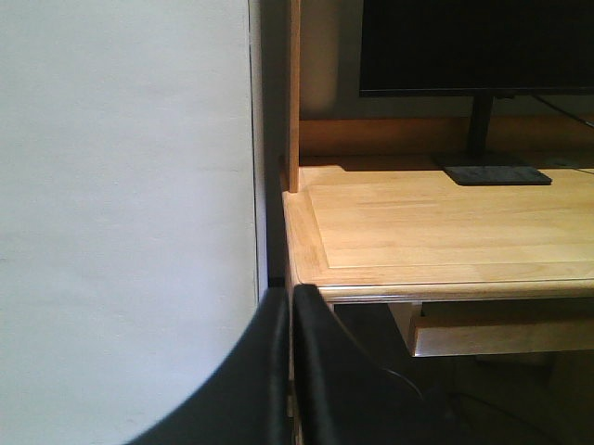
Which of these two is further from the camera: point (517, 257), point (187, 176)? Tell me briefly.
Point (187, 176) is the more distant one.
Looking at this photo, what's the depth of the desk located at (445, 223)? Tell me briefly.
Estimated at 27.1 inches.
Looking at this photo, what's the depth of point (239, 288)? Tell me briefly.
Depth: 34.6 inches.
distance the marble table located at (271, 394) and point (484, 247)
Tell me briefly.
I can't spot any marble table.
